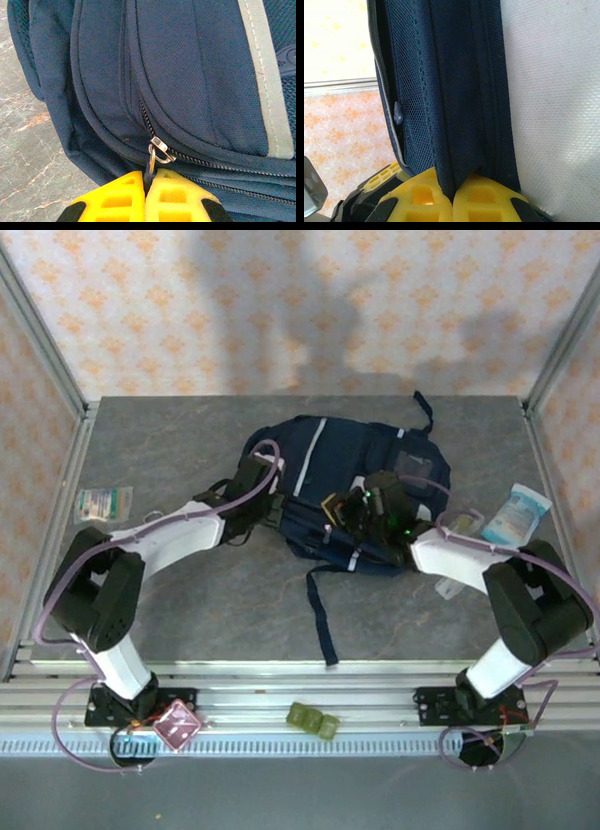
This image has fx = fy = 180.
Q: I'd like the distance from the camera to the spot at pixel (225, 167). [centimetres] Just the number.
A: 8.1
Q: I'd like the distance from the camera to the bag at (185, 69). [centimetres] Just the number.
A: 7.9
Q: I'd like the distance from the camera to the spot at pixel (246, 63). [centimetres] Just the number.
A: 7.1
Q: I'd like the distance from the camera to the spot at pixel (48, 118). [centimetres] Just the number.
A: 19.0
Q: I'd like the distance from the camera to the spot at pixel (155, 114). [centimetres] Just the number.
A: 8.0
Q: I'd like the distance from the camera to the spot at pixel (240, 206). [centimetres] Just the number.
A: 9.5
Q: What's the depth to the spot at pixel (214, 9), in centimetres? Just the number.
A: 7.5
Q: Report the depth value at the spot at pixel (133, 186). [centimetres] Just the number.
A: 7.3
